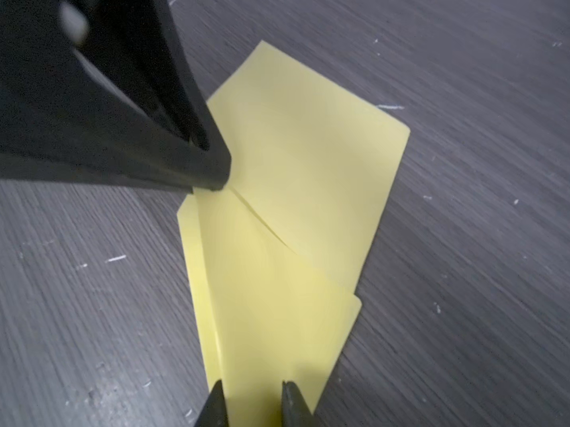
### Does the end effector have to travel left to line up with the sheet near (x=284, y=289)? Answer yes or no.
no

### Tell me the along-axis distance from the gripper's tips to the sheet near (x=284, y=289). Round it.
4 cm

